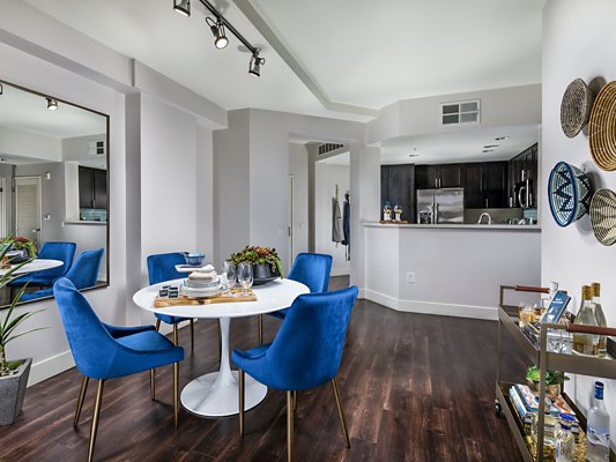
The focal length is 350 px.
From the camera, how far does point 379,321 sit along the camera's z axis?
4.07 m

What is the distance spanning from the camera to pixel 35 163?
2.52 metres

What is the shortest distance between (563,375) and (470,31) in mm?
2541

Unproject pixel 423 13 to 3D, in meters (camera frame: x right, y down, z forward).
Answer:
(0.83, -1.57, 2.59)

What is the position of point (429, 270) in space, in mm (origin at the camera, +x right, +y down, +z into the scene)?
(1474, 487, 4377)

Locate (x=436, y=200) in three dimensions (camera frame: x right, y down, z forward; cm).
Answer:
(261, -62, 733)

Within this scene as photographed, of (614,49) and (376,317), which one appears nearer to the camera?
(614,49)

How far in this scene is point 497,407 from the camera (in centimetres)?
215

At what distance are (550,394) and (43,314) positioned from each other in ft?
10.6

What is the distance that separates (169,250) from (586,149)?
132 inches

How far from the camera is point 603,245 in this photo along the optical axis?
5.13ft

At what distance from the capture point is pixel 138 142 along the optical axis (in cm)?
315

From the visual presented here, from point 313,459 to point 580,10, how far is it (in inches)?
103

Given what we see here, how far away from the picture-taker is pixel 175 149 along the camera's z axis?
362 cm

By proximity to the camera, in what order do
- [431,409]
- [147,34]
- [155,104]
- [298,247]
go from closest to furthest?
[431,409] < [147,34] < [155,104] < [298,247]

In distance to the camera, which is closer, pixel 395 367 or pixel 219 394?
pixel 219 394

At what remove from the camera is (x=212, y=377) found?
8.18 ft

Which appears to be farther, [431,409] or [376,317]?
[376,317]

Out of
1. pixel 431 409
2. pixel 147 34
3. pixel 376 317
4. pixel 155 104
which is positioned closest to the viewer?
pixel 431 409

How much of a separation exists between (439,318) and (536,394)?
2.34 meters

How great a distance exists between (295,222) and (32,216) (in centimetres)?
465

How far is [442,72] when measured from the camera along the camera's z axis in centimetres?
365

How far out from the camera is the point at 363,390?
2.43 m
